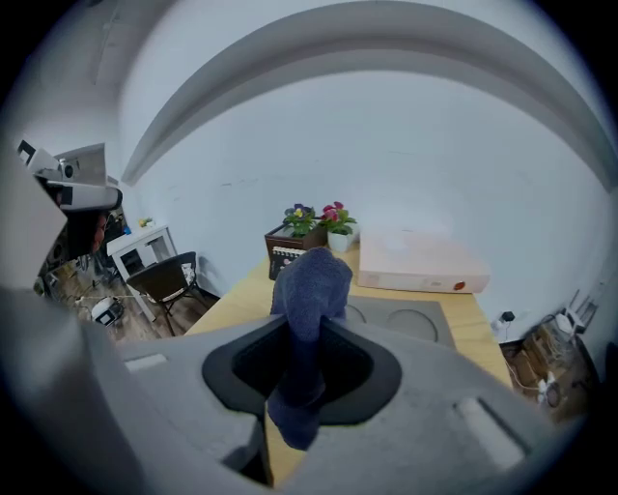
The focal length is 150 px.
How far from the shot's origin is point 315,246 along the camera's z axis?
0.425 meters

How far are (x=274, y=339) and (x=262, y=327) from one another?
0.036 feet

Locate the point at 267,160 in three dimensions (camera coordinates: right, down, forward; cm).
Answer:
(-14.8, -31.8, 50.2)

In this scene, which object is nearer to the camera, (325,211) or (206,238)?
(325,211)

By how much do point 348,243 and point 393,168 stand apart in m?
0.270

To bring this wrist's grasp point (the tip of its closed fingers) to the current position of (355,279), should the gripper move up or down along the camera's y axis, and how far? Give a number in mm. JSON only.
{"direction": "down", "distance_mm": 33}

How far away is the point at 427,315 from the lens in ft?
0.568

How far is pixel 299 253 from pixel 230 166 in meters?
0.543

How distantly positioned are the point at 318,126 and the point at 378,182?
26.2cm

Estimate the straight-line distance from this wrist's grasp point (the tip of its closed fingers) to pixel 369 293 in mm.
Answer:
245

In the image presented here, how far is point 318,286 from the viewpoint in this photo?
0.095 metres

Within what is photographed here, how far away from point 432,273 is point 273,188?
56.1 cm

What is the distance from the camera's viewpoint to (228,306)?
0.957 feet

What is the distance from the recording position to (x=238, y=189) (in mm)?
603

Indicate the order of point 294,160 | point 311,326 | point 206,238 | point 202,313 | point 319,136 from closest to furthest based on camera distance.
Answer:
point 311,326
point 319,136
point 294,160
point 206,238
point 202,313

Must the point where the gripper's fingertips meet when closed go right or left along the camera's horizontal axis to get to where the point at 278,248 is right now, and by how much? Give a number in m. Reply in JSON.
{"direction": "left", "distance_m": 0.064}

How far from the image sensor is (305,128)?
40.7 centimetres

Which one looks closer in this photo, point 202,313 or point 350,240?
point 350,240

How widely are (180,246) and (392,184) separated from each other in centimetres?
155.8

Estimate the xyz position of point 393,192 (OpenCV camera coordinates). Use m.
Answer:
(0.271, -0.162, 0.404)

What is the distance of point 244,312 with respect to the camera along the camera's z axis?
0.911 ft

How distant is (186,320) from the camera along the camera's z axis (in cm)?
97.7

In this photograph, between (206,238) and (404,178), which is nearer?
(404,178)

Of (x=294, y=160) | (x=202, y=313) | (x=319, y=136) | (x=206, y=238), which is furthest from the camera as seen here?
(x=202, y=313)

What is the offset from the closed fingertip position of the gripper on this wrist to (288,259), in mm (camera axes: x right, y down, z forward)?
(-38, -17, 244)

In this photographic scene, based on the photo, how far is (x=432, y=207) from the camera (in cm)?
37.2

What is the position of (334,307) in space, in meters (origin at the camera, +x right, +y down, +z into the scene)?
(0.020, 0.046, 0.100)
